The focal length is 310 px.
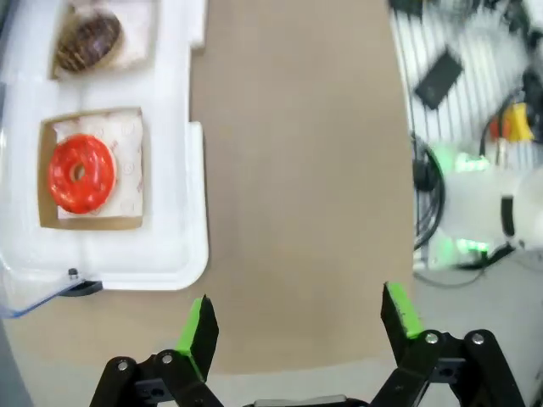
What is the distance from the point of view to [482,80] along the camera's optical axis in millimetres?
514

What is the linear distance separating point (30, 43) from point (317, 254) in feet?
1.674

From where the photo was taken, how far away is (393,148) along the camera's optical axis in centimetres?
35.4

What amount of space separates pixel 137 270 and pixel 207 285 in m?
0.084

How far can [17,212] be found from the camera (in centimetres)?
31.7

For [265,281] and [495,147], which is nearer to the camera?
[265,281]

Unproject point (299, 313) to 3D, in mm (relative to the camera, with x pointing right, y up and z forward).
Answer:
(34, -128, 356)

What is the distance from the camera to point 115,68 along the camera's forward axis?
303 millimetres

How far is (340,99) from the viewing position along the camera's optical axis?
34.7 cm

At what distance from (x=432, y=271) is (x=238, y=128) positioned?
1.378ft

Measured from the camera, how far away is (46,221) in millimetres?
297

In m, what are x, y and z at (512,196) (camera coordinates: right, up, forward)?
(0.316, 0.015, 0.313)

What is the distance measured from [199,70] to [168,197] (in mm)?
154

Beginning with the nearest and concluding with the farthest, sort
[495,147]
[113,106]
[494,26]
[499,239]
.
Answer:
[113,106], [499,239], [495,147], [494,26]

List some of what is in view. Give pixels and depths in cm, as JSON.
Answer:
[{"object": "red donut", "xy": [81, 172], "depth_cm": 29.9}]

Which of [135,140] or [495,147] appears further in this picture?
[495,147]

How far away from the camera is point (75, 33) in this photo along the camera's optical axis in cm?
29.2

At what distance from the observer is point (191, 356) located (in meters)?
0.100
